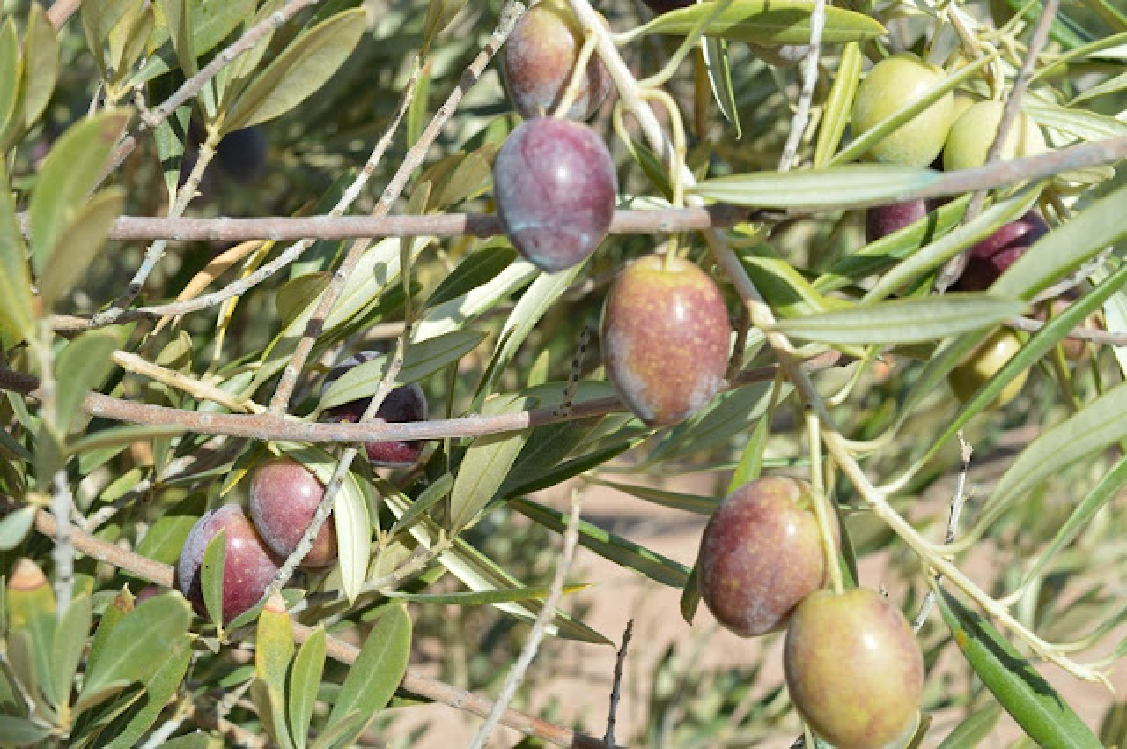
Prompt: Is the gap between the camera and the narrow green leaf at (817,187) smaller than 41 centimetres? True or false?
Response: true

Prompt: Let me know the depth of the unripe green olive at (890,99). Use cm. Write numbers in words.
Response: thirty-six centimetres

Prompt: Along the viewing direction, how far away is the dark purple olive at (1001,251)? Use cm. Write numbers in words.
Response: thirty-seven centimetres

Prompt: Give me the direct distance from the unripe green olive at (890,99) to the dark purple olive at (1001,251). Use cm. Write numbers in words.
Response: four centimetres

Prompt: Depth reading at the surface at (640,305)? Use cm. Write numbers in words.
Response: twenty-nine centimetres

